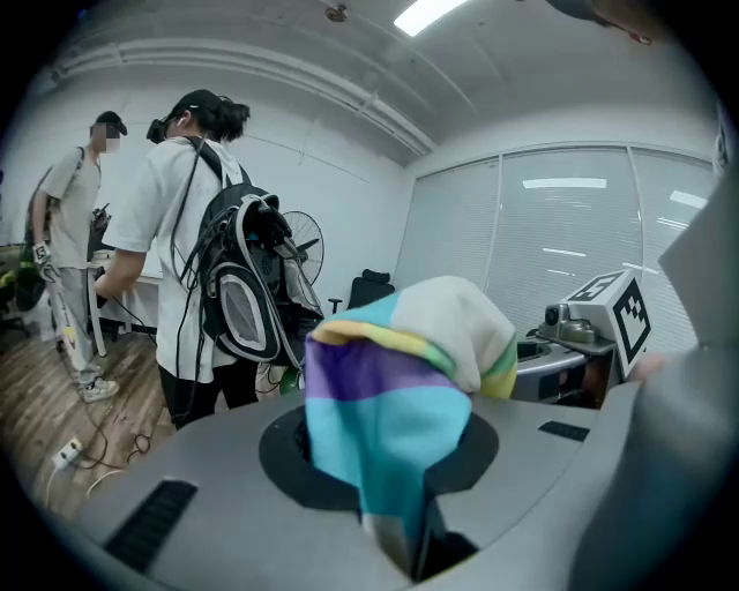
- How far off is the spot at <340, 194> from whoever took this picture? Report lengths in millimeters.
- Somewhere near 1804 mm.
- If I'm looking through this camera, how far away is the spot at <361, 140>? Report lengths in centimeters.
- It's roughly 176.1 cm from the lens.
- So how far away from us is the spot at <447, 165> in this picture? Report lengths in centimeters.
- The camera is 156.2 cm from the spot at <447, 165>.
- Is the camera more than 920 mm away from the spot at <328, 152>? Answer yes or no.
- Yes.
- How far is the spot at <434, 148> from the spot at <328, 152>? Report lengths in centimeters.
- Straight line: 128.6 cm.
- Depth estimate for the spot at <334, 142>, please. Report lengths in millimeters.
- Around 1608 mm.
